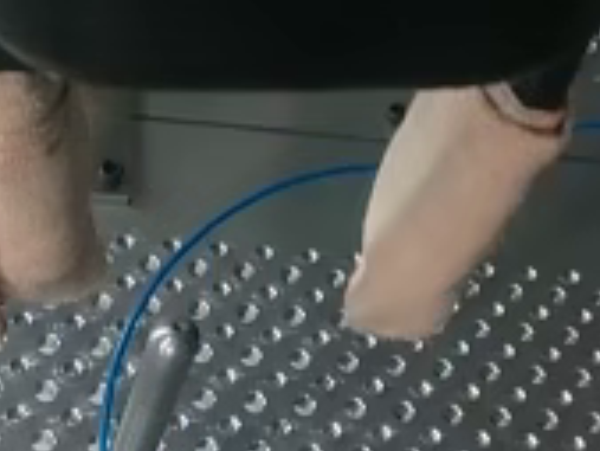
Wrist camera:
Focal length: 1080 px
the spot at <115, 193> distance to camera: 0.454 m.
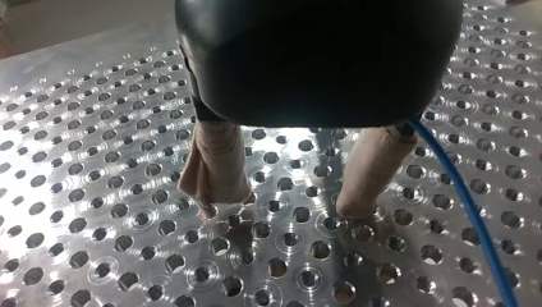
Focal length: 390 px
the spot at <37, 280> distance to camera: 0.170 m.
